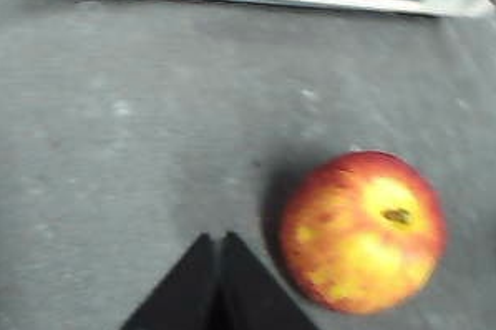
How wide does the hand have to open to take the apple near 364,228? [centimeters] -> Close to 7.8 cm.
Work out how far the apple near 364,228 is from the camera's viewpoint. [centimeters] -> Somewhere near 33.9 cm.
